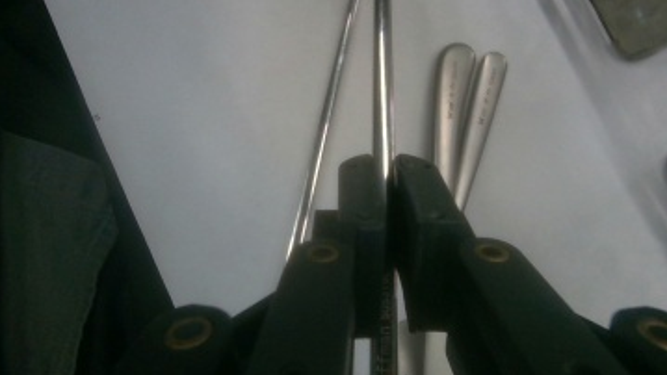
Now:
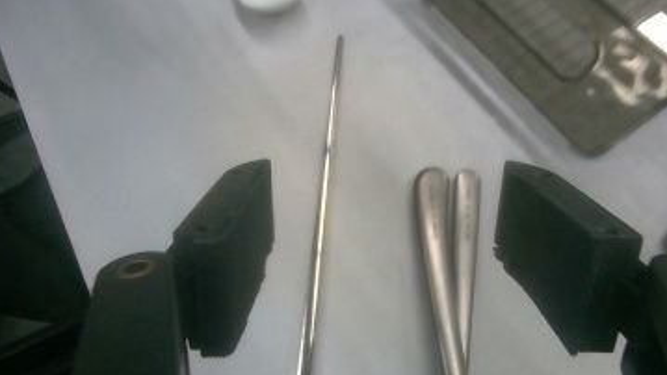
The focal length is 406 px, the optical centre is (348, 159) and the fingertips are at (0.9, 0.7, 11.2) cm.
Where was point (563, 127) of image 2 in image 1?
[610, 22]
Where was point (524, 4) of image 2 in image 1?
out of view
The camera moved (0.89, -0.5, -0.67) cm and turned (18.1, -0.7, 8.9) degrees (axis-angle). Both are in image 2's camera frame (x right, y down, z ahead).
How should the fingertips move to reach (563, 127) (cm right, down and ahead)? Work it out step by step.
In image 1: (610, 22)
Lens distortion: small
With the camera's turn undone = (610, 22) rotated by (-18.1, 0.7, -8.9) degrees = (586, 118)
Disparity in x = 586 − 563 = 23 px
Pixels from centre = 586 − 348 = 238 px
Depth = (focal length × move right − pixels from centre × move ahead) / disparity = (406 × 0.89 − 238 × (-0.67)) / 23 = (361.34 − (-159.46)) / 23 = 520.8 / 23 = 22.6 cm
Right of the camera = (x − centre x) × depth / focal length = (563 − 348) × 22.6 / 406 = 12.0 cm
Down from the camera = (y − centre y) × depth / focal length = (127 − 159) × 22.6 / 406 = -1.8 cm
From the fingertips = (right, down, depth) − fingertips = (12.0, -1.8, 22.6) − (0.9, 0.7, 11.2) = (11.1, -2.5, 11.4) cm
Is that point where the fingertips would close? no
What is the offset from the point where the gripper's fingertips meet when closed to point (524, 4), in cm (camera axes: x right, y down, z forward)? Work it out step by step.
In image 1: out of view, so can't triangulate
Estimated depth ≈ 20.0 cm
Right of the camera = (x − centre x) × depth / focal length = (524 − 348) × 20.0 / 406 = 8.7 cm
Down from the camera = (y − centre y) × depth / focal length = (4 − 159) × 20.0 / 406 = -7.6 cm
From the fingertips = (right, down, depth) − fingertips = (8.7, -7.6, 20.0) − (0.9, 0.7, 11.2) = (7.8, -8.3, 8.8) cm
Is that point where the fingertips would close? no
